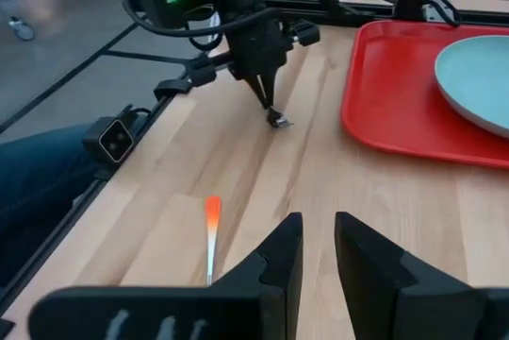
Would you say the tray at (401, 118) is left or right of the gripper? Right.
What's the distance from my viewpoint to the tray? Around 42.7 centimeters.
